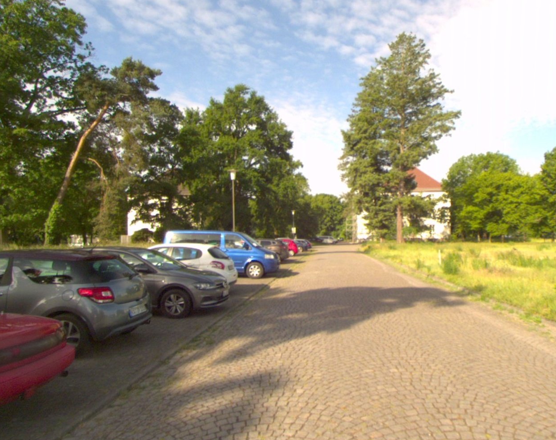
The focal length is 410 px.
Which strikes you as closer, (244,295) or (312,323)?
(312,323)

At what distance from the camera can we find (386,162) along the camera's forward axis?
56.6 meters

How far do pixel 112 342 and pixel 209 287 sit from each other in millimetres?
3044

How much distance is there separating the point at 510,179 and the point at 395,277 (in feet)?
169

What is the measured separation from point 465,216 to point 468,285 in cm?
5467

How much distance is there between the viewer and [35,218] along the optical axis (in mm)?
41854

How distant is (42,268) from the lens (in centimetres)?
606

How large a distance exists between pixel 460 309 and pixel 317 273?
10.3 meters

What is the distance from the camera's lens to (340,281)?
48.3 ft

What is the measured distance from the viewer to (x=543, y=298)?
793 cm

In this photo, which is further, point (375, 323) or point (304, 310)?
point (304, 310)

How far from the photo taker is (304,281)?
15.3 meters

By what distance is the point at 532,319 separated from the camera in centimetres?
705

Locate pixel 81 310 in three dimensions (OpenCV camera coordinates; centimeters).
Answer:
(-253, 121, 573)

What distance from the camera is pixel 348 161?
61.4m

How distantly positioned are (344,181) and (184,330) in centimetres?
5685

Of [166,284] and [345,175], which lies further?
[345,175]

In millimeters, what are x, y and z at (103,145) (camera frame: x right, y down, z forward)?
(-16973, -7377, 44127)

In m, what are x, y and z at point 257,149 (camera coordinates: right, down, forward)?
(-2.67, -11.46, 68.50)

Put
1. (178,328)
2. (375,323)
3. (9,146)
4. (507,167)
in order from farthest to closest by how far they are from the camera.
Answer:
(507,167)
(9,146)
(178,328)
(375,323)

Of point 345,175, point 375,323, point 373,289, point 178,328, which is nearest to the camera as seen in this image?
point 375,323

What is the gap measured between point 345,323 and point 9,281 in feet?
17.5

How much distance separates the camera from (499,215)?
62.7 m
